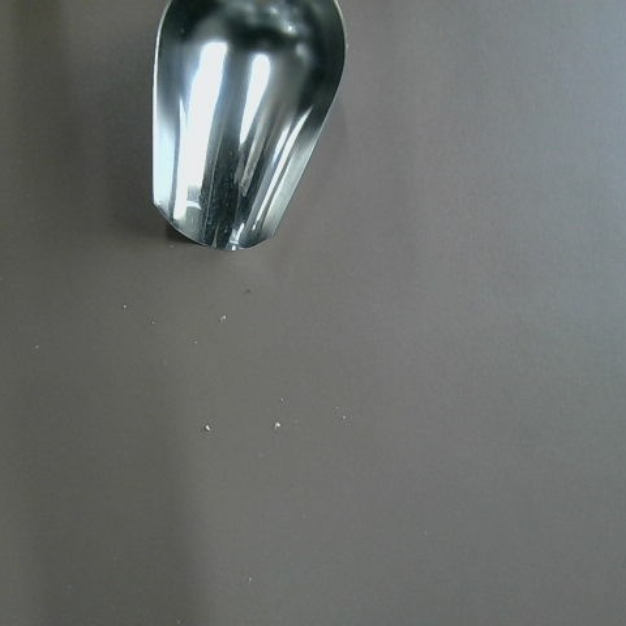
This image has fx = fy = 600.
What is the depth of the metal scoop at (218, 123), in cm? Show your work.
Real size ≈ 8.8 cm
Edge pixels: (153, 122), (322, 125)
Size in the image = sqrt((322 - 153)^2 + (125 - 122)^2) = 169 px
Distance = focal length * real size / size in the image = 600 * 8.8 / 169 = 31.2 cm
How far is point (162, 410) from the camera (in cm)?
34.3
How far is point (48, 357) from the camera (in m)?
0.343
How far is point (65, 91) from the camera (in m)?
0.347
